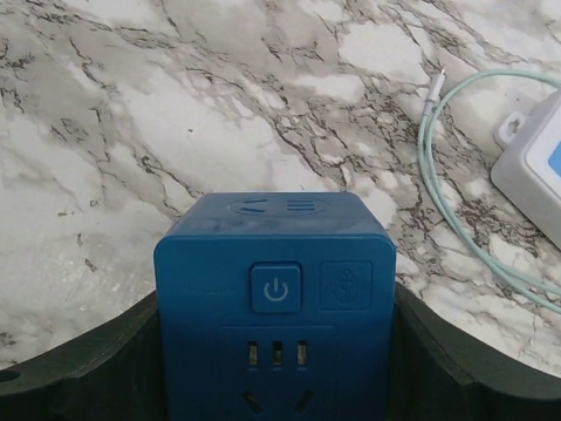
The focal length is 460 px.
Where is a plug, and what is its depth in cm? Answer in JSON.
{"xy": [276, 282], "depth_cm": 11.3}
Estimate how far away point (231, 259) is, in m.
0.113
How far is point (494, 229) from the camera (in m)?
0.268
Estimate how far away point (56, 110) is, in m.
0.213
